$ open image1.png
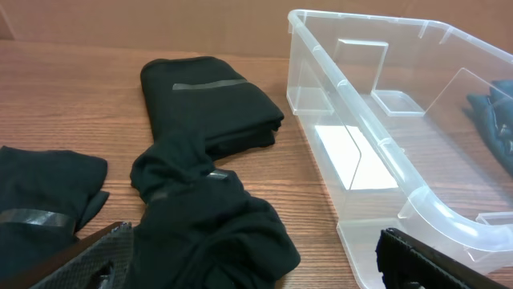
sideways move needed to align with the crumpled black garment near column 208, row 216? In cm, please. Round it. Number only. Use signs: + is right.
-4
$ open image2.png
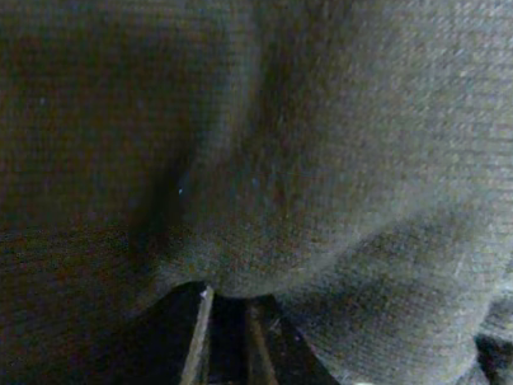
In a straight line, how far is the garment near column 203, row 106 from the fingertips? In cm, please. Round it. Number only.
5
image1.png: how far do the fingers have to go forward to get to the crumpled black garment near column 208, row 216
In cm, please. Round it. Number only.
8
